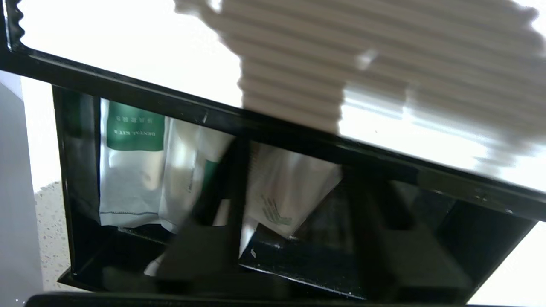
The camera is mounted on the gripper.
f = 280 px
1. Camera-to-point at (447, 74) range? Give it in inches. Use a full sentence.
The point at (447, 74) has a depth from the camera of 3.4 inches.
2. Which is nearest the camera out of the point at (23, 63) and the white packet at pixel (282, 191)? Use a full sentence. (Use "None" if it's out of view.)
Looking at the point at (23, 63) and the white packet at pixel (282, 191), the camera sits closer to the point at (23, 63).
